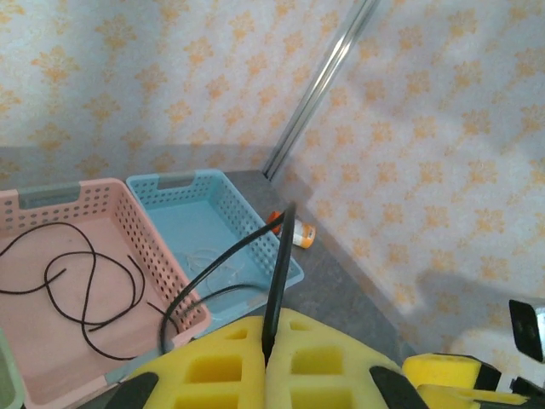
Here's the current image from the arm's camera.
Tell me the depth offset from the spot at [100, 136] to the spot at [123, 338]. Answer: -13.6 cm.
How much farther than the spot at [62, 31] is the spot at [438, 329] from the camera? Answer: 28.3 cm.
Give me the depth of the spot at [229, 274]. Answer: 62.2 cm.
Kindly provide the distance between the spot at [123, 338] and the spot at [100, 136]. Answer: 34.7 cm.
